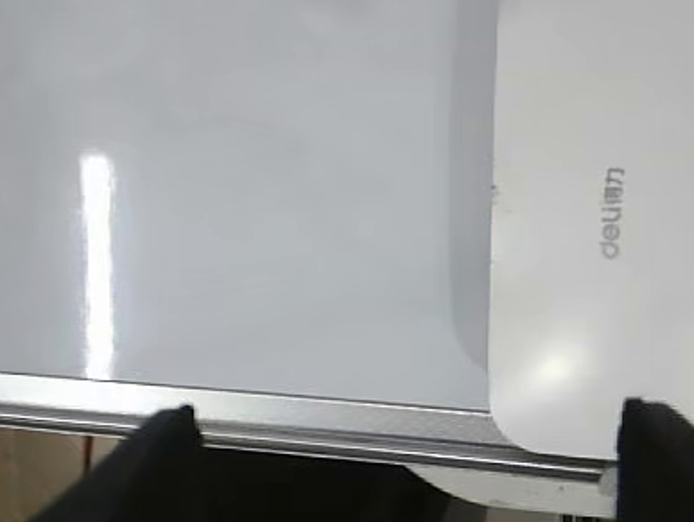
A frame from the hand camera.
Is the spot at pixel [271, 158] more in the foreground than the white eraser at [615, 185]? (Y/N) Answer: N
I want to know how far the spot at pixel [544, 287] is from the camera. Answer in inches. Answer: 9
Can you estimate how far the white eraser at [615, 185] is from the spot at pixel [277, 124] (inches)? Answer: 4
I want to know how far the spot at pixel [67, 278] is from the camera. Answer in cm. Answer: 31
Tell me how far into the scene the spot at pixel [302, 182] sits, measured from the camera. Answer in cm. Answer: 28
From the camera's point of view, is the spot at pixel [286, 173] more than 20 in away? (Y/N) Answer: N
